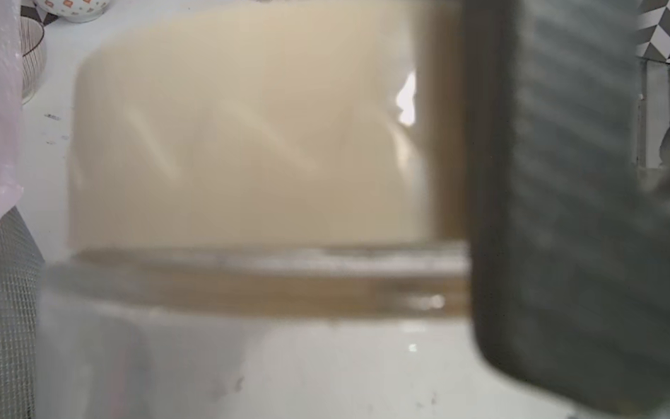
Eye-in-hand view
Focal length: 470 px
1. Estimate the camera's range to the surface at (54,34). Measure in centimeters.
Estimated at 57.4 cm.
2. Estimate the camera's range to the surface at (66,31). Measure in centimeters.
Estimated at 57.8 cm.
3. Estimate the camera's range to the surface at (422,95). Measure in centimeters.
Estimated at 4.8 cm.
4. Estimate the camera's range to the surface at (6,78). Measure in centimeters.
Estimated at 17.9 cm.
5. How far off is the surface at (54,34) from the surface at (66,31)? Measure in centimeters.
It comes to 1.5 cm.
